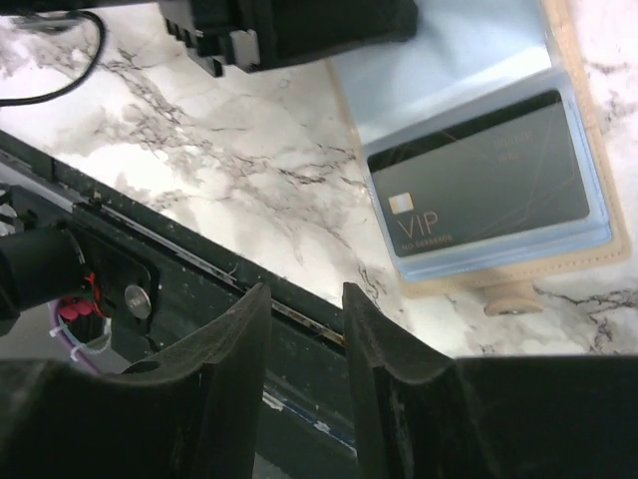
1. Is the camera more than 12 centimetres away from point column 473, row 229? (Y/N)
Y
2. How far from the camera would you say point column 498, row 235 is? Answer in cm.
18
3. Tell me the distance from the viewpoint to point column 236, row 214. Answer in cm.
26
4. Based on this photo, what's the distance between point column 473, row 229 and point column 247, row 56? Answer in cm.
13
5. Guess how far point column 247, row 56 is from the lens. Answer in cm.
11
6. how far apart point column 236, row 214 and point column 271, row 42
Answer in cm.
14
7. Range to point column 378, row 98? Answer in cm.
20
